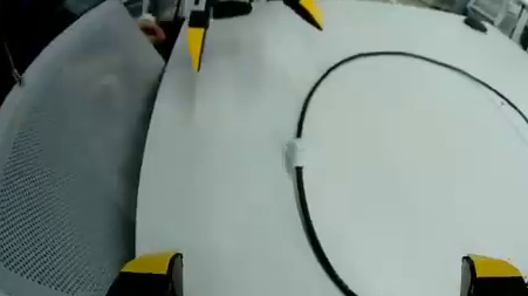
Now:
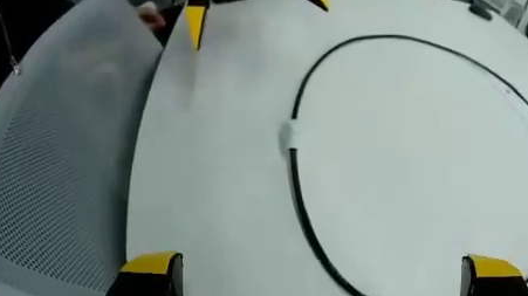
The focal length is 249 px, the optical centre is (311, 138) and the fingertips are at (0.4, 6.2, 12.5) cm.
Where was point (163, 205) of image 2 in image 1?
[168, 217]
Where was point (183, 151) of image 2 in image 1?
[188, 166]
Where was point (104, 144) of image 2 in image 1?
[107, 156]
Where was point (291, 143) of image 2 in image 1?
[296, 161]
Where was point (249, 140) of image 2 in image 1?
[255, 157]
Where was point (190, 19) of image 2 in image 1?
[190, 40]
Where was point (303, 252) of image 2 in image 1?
[308, 261]
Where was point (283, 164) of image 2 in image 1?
[289, 181]
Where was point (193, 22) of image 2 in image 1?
[193, 44]
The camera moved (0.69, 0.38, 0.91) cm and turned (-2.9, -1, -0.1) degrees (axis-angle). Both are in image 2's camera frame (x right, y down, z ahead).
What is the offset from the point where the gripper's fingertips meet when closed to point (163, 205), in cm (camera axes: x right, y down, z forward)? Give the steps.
Same point in image 1: (168, 217)
Lens distortion: too large to triangulate
Depth by eye ≈ 19.4 cm
Right of the camera ≈ -13.7 cm
Down from the camera ≈ 6.2 cm
From the fingertips = (right, down, depth) - fingertips = (-13.7, 6.2, 19.4) - (0.4, 6.2, 12.5) = (-14.1, 0.0, 6.9) cm
Would the fingertips close on that exact spot? no
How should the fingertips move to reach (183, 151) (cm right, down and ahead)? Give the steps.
Same point in image 1: (188, 166)
Lens distortion: too large to triangulate
Depth by eye ≈ 23.4 cm
Right of the camera ≈ -13.4 cm
Down from the camera ≈ 1.4 cm
From the fingertips = (right, down, depth) - fingertips = (-13.4, 1.4, 23.4) - (0.4, 6.2, 12.5) = (-13.8, -4.8, 10.9) cm
Would the fingertips close on that exact spot? no
